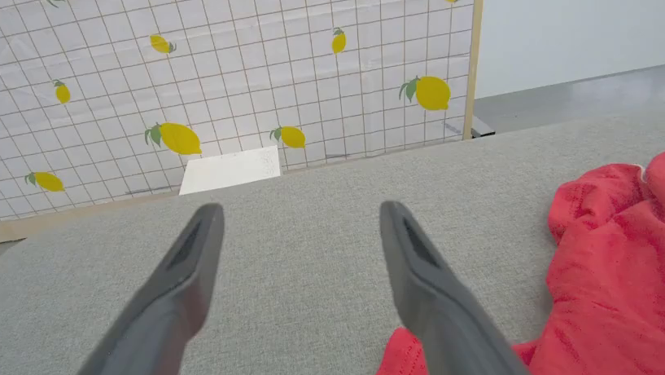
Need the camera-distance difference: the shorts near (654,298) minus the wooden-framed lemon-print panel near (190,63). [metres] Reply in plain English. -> That's about -0.564 metres.
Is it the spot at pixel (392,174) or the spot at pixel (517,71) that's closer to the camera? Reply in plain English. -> The spot at pixel (392,174), I think.
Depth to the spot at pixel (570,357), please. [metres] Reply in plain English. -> It's roughly 0.208 metres from the lens.
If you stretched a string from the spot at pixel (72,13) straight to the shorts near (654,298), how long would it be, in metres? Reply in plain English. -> Estimated: 0.898 metres.
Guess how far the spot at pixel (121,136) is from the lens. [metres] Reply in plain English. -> It's about 0.846 metres away.
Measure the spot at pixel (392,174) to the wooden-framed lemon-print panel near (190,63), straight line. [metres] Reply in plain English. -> I'd say 0.575 metres.
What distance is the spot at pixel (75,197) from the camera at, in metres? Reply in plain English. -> About 0.909 metres.
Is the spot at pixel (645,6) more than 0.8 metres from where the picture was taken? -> yes
